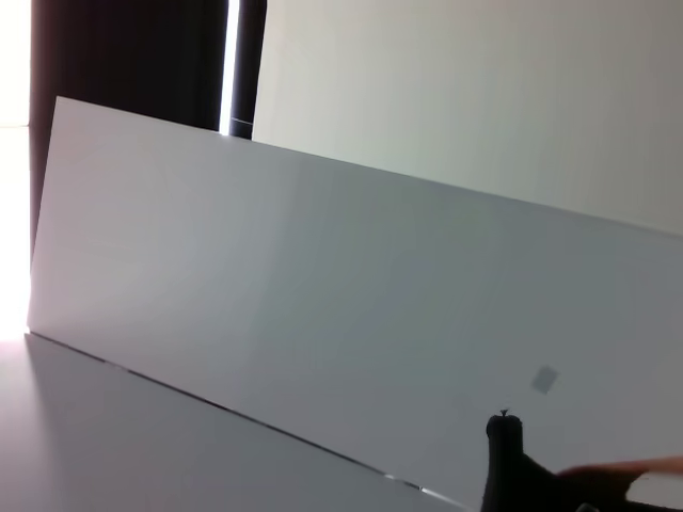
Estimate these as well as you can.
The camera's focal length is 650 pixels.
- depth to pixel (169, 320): 94.1 centimetres
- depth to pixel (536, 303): 72.7 centimetres
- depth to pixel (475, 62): 111.3 centimetres
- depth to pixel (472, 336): 76.0 centimetres
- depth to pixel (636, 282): 68.5 centimetres
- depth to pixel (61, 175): 98.7 centimetres
